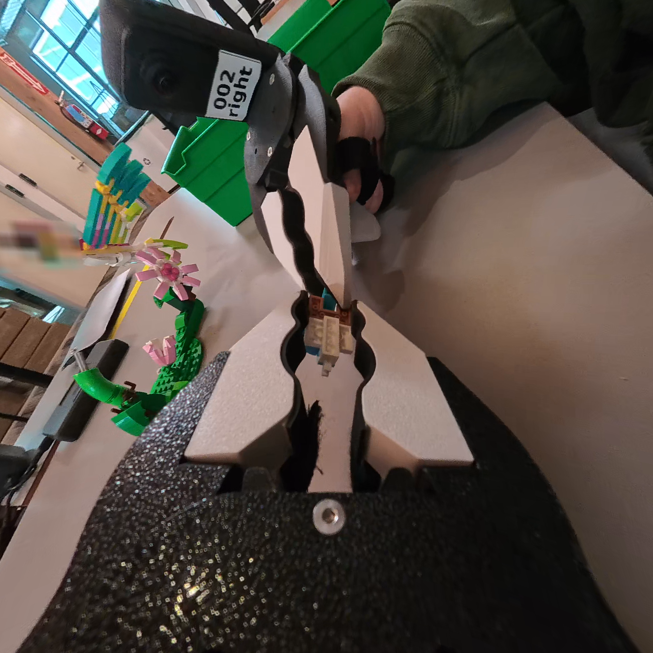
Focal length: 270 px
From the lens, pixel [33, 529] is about 27.9 cm away.
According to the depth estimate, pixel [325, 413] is 17.2 cm from the camera.
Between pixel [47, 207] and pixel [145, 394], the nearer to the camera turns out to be pixel [145, 394].
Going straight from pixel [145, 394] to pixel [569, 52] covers 42.7 cm.
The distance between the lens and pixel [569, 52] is 20.0 cm.
